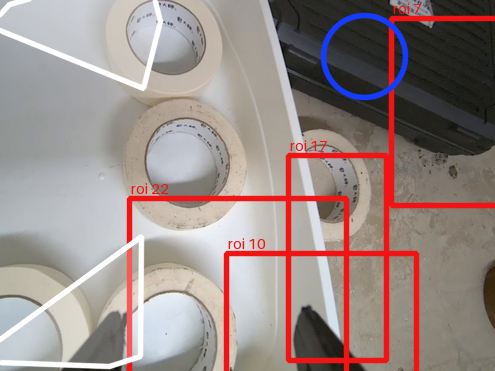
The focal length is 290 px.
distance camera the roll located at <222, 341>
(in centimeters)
Around 24.7 centimetres.
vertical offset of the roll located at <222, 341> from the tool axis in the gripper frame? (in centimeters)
14.8 centimetres down.
